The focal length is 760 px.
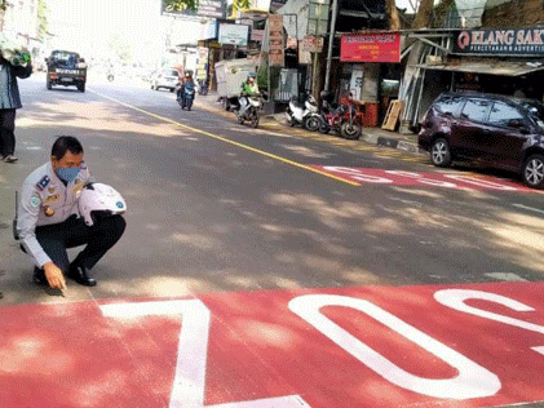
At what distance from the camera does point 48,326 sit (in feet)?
15.5

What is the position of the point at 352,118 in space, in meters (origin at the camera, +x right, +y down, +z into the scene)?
(2.46, -2.64, 23.41)

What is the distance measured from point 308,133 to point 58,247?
18.7m

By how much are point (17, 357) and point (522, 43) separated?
18.1 m

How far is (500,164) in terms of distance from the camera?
14.9 meters

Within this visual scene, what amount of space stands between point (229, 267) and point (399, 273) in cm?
149

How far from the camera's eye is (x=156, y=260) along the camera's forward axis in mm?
6525

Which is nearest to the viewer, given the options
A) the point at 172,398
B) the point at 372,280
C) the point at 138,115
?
the point at 172,398

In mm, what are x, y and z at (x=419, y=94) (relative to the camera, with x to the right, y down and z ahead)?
(4777, -3541, 24676)

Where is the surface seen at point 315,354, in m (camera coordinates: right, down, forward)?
(0.26, 0.89, 4.55)

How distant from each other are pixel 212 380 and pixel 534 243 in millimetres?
5349

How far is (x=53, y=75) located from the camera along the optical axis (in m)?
36.4

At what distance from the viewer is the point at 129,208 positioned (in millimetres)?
8689

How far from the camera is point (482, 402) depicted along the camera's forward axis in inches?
159

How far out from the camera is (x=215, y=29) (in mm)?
51285

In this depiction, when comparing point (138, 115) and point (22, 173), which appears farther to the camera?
point (138, 115)

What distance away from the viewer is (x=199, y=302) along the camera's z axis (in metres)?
5.41

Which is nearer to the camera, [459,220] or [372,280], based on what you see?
[372,280]

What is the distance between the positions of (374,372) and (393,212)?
538cm

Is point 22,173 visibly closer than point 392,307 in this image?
No

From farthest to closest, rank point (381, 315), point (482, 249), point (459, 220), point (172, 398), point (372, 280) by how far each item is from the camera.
1. point (459, 220)
2. point (482, 249)
3. point (372, 280)
4. point (381, 315)
5. point (172, 398)

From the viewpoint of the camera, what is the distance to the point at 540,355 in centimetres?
480

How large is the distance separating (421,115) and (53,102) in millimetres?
12670
